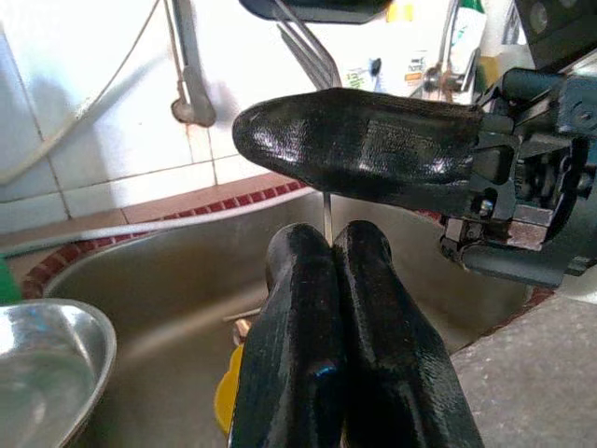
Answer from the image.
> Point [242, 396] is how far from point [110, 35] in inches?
18.4
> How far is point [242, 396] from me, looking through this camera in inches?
2.4
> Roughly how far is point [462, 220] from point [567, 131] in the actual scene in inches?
1.5
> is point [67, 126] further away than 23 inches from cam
no
